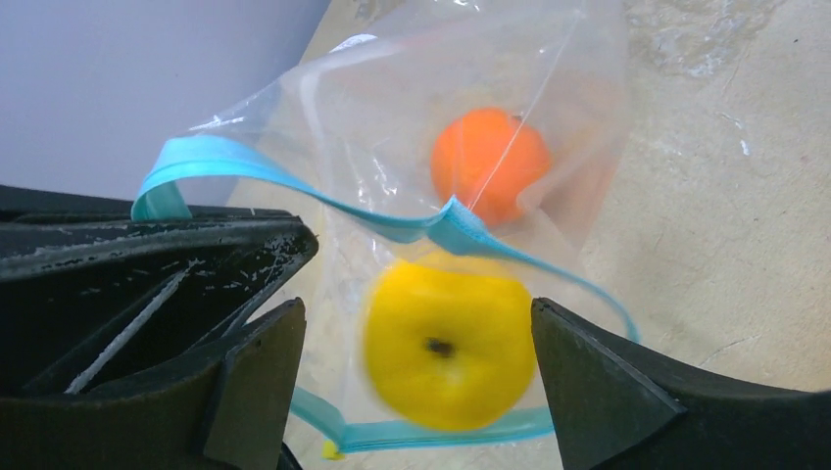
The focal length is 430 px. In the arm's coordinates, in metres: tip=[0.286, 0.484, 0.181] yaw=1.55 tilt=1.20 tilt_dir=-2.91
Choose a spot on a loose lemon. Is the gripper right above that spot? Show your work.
Loose lemon: pixel (446, 357)
Spot straight below the gripper: (427, 318)
Offset right in the image ≈ 0.002 m
Offset up in the image ≈ -0.014 m
Image right, in the arm's axes = (cos(yaw), sin(yaw)) = (cos(1.55), sin(1.55)) = (0.021, 1.000)
Image up, in the arm's axes = (-sin(yaw), cos(yaw)) = (-1.000, 0.021)
Move = offset right · image right + offset up · image up = 0.002 · (0.021, 1.000) + (-0.014) · (-1.000, 0.021) = (0.014, 0.002) m
Goal = tip + move = (0.286, 0.484) + (0.014, 0.002) = (0.300, 0.486) m
Length of the move = √(0.014² + 0.002²) = 0.014 m
Lined up (within 0.02 m)? 0.014 < 0.02, so yes
